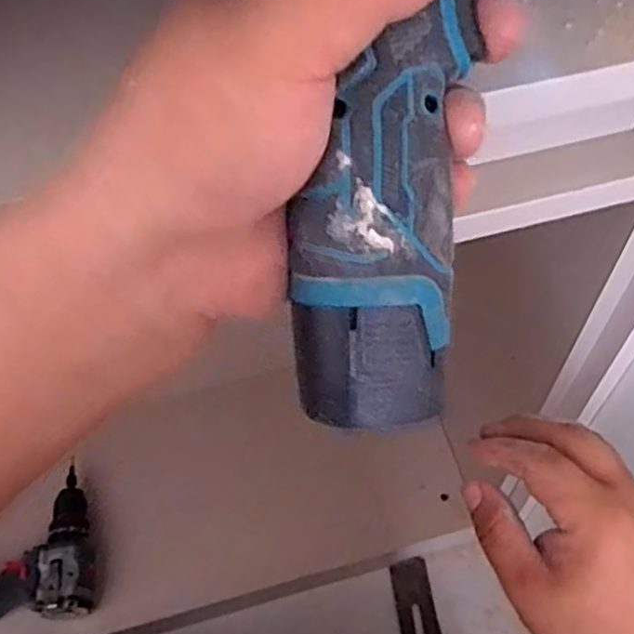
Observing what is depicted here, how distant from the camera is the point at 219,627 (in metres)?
0.830

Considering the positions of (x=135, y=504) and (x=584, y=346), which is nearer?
(x=584, y=346)

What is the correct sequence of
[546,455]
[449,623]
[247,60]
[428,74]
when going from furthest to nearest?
[449,623]
[546,455]
[428,74]
[247,60]

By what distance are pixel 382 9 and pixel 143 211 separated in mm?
81

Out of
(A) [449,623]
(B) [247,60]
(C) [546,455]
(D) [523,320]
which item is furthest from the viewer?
(A) [449,623]

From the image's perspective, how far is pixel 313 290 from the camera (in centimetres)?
20.2

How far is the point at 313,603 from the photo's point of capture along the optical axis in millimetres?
835

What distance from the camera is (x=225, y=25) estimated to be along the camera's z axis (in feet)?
0.582

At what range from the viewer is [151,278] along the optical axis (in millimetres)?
195

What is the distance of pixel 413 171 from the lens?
0.193 meters

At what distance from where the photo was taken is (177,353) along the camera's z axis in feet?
0.731

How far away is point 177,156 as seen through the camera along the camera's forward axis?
179 mm

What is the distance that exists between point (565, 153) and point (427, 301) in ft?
0.647

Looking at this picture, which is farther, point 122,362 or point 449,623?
point 449,623

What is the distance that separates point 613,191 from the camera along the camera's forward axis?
341mm

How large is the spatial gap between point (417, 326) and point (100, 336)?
9.7 cm

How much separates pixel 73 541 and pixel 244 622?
0.244 m

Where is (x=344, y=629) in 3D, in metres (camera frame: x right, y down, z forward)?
(0.036, 0.412, 0.813)

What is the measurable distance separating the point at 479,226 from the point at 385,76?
0.495 ft

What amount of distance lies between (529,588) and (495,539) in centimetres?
2.9

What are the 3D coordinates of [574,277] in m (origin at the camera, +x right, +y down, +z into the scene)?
(0.165, -0.025, 0.415)

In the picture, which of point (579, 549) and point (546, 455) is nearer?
point (579, 549)

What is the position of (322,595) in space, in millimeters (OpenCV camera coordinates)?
(7, 374, 837)
